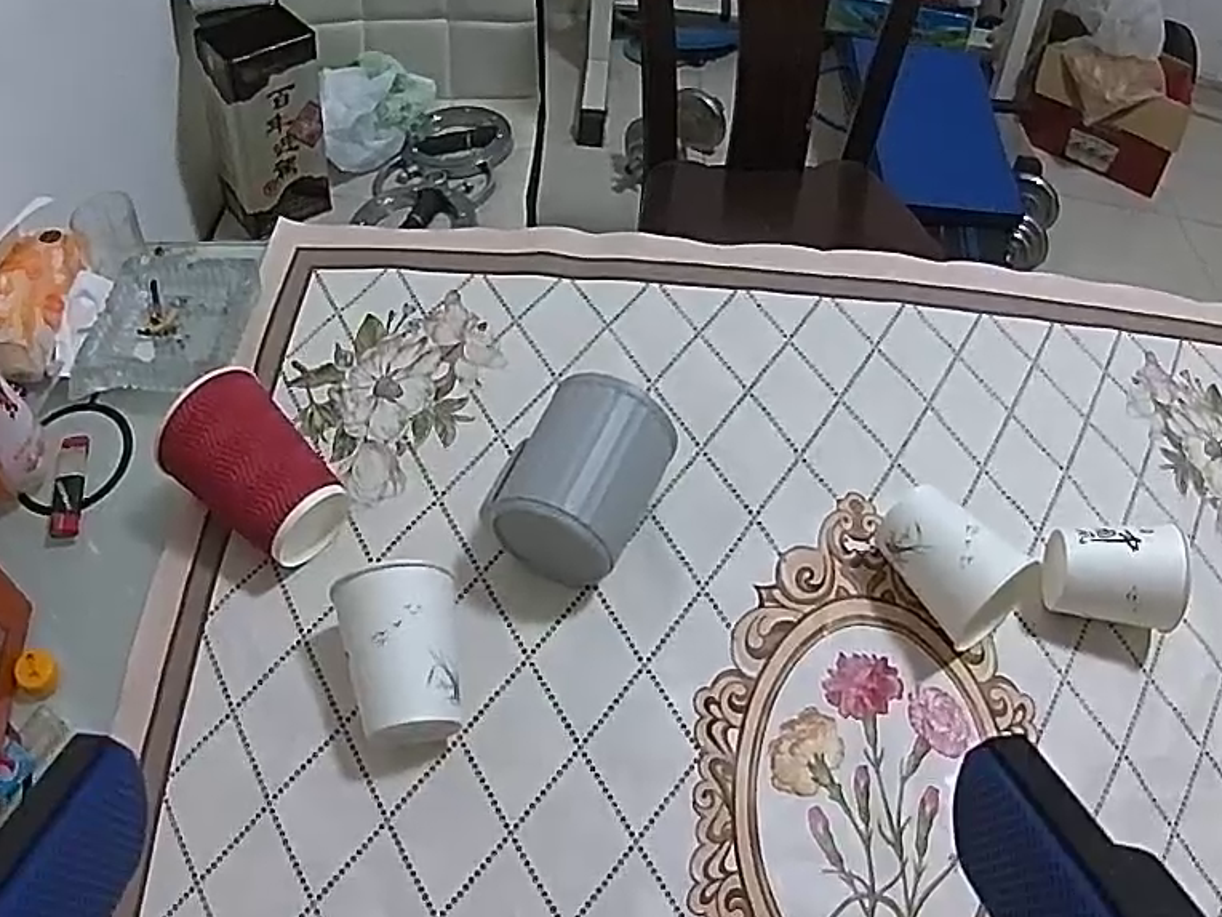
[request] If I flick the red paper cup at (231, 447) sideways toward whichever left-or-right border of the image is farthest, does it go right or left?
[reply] right
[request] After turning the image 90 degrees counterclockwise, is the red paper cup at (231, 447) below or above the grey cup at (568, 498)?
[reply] below
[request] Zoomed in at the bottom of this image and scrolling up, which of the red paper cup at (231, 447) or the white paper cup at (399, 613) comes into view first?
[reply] the white paper cup
